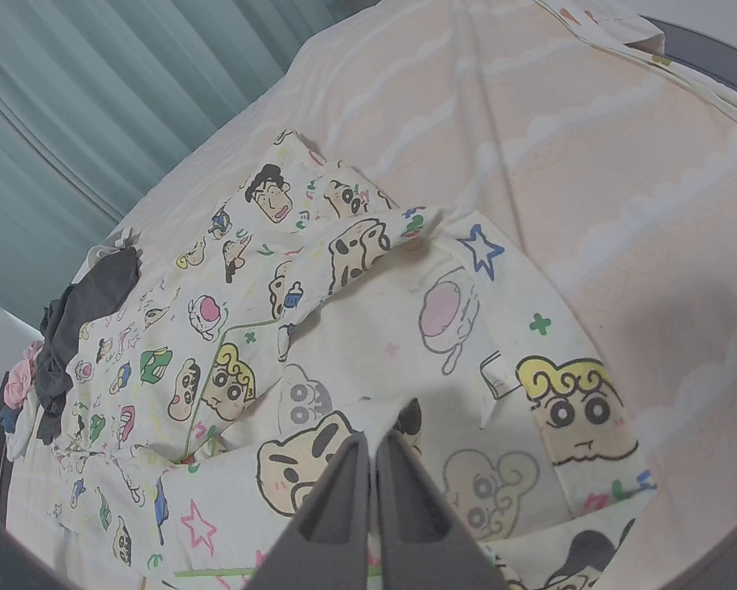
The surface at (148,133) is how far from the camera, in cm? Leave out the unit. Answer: 107.0
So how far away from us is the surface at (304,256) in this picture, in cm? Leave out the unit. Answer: 18.2
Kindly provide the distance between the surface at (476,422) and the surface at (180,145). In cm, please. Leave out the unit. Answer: 167.0
